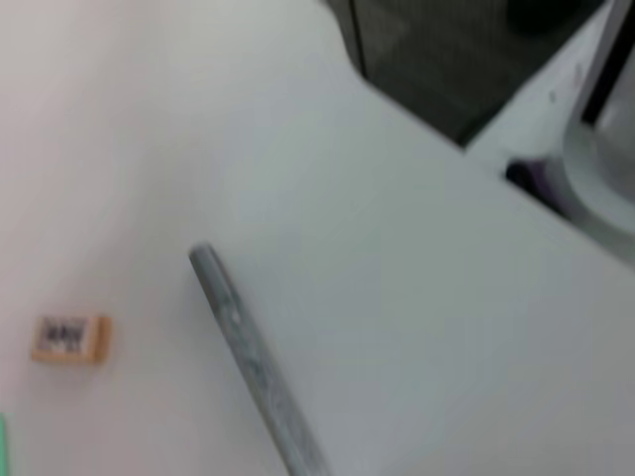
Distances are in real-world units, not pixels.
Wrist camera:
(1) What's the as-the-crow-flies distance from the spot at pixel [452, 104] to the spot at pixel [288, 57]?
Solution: 60.5 cm
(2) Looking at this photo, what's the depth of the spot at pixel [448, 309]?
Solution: 26.5 cm
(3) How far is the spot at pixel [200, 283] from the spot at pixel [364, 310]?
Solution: 7.8 cm
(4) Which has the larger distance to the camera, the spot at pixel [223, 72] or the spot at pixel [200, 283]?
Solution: the spot at pixel [223, 72]
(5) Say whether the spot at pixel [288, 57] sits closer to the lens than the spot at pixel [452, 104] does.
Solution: yes
